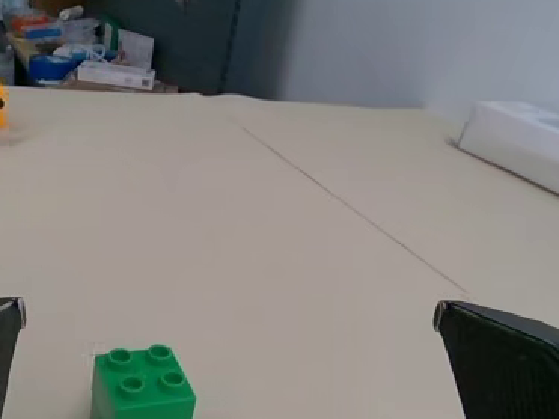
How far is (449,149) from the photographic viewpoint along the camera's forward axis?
81.6 cm

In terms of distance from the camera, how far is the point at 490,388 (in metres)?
0.088

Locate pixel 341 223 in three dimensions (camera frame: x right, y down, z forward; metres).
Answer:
(0.049, 0.013, 0.496)

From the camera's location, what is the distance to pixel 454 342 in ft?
0.320

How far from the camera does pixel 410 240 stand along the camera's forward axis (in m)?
0.495

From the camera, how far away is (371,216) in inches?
20.79

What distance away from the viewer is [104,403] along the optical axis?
0.206m

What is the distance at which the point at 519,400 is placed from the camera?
80 millimetres

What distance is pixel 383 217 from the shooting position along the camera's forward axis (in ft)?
1.740

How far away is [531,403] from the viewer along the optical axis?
78mm
